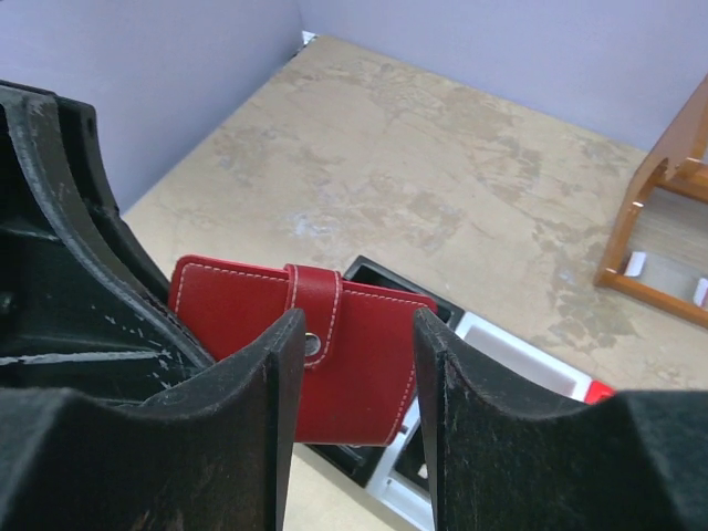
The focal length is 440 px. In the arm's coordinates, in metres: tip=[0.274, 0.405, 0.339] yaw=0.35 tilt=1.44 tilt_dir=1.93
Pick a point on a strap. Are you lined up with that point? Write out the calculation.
Strap: at (313, 288)
Where the gripper would land if lowered straight down: (365, 353)
Error right in the picture ≈ -0.017 m
Error up in the picture ≈ 0.016 m
Picture right, in the arm's axes = (cos(yaw), sin(yaw)) = (cos(0.35), sin(0.35)) = (0.939, 0.343)
Picture up, in the arm's axes = (-sin(yaw), cos(yaw)) = (-0.343, 0.939)
Move = error right · picture right + error up · picture up = -0.017 · (0.939, 0.343) + 0.016 · (-0.343, 0.939) = (-0.021, 0.009) m
New position = tip + move = (0.274, 0.405) + (-0.021, 0.009) = (0.253, 0.414) m
Distance to move = √((-0.021)² + 0.009²) = 0.023 m
Lined up (within 0.02 m)? 0.023 ≥ 0.02, so no
